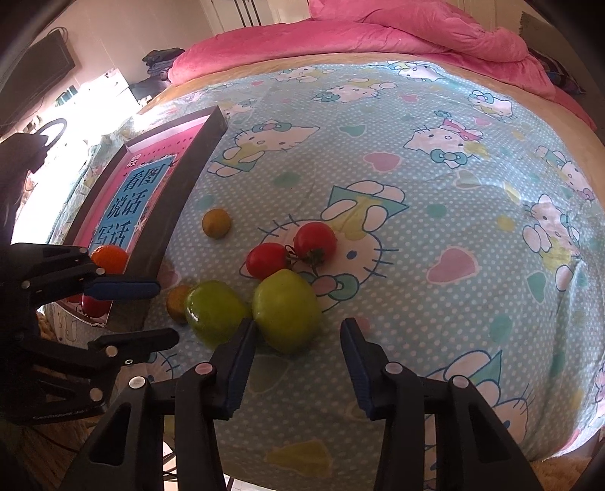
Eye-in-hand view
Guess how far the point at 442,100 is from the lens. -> 234 millimetres
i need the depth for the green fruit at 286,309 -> 119 millimetres
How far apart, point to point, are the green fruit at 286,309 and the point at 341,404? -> 62 millimetres
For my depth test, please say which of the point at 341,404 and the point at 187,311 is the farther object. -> The point at 187,311
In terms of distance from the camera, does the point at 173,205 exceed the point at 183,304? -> Yes
